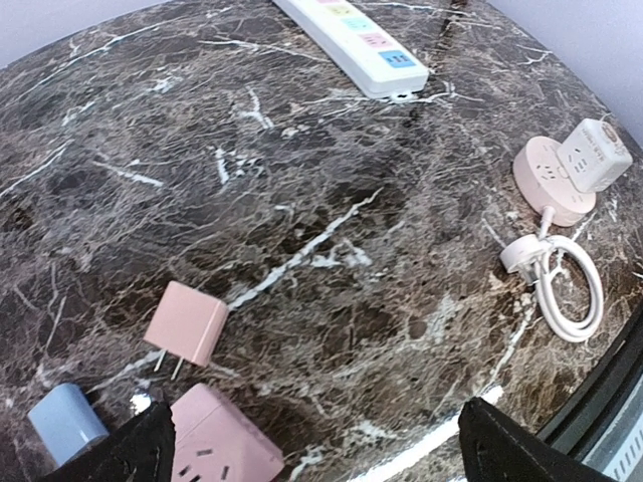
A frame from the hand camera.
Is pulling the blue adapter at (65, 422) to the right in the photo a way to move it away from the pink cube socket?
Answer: No.
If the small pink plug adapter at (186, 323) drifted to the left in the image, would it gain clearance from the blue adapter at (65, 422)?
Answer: No.
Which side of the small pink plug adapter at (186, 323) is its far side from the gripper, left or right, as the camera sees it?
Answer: Left.
